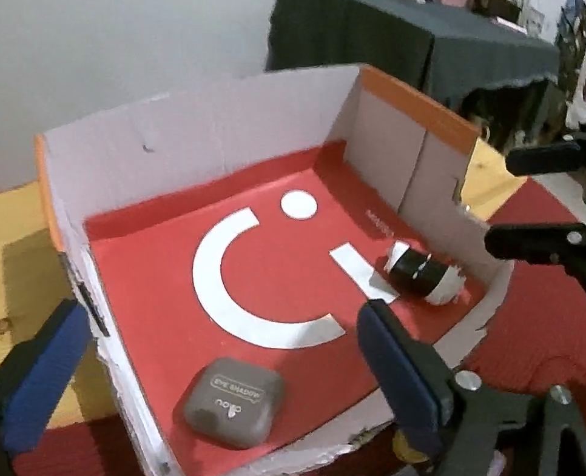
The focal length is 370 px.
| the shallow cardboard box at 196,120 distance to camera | 26 cm |
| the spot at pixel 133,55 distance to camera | 100 cm |
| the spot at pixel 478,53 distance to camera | 89 cm |
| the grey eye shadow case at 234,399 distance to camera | 18 cm |
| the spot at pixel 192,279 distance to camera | 26 cm |
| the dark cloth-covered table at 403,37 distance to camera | 82 cm |
